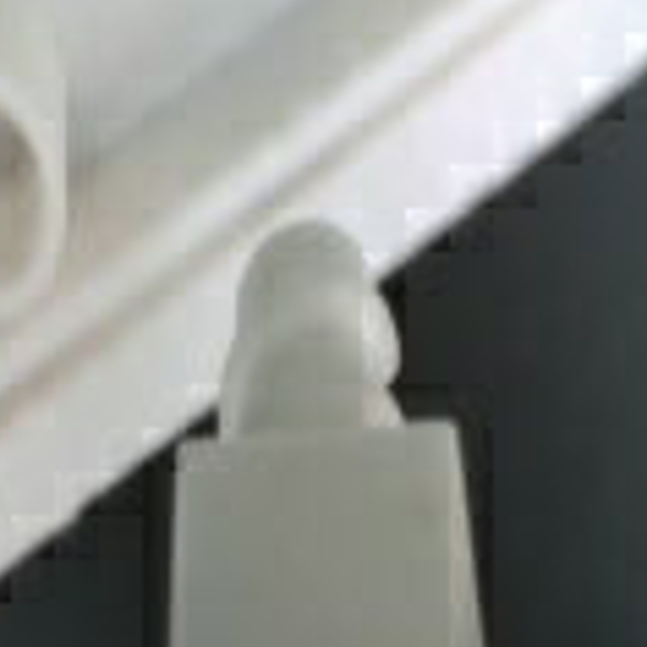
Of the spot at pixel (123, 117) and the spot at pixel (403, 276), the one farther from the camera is the spot at pixel (403, 276).
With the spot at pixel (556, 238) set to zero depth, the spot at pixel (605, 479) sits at 3.9 centimeters.
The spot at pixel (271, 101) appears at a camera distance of 19.4 centimeters.
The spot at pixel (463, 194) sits 20.2 centimeters from the camera.
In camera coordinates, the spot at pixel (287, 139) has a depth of 18.8 centimeters.
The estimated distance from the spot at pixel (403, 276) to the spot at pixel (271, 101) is 6.2 centimeters.
